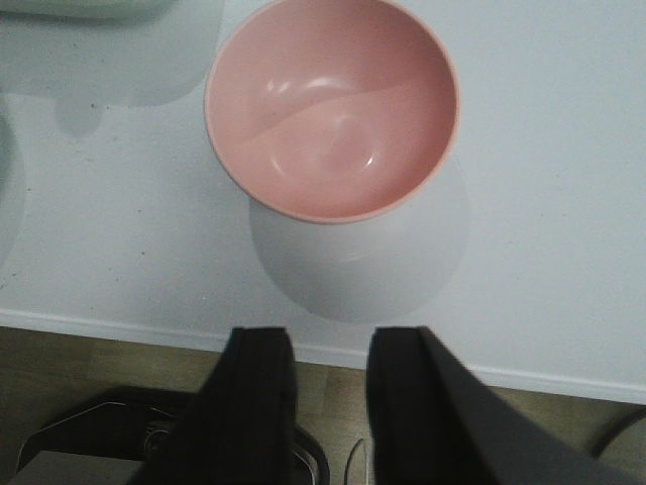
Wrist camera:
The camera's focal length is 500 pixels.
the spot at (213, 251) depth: 30.6 centimetres
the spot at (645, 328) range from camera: 28.9 centimetres
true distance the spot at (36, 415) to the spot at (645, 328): 117.3 centimetres
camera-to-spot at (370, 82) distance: 31.7 centimetres
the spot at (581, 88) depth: 32.6 centimetres
